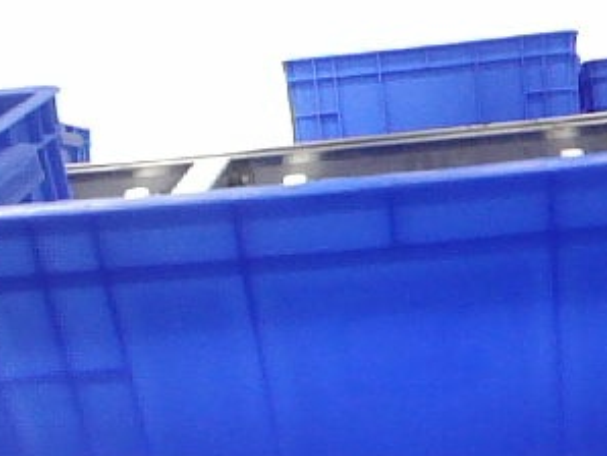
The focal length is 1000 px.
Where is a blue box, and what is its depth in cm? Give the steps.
Position in the image: (508, 80)
Edges: (293, 101), (576, 72)
Apparent size = √((576 - 293)² + (101 - 72)²) = 284 px
Real size ≈ 42.3 cm
Depth = focal length × real size / apparent size = 1000 × 42.3 / 284 = 148.9 cm
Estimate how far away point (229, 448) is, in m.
0.493
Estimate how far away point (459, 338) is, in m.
0.462
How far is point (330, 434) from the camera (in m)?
0.487
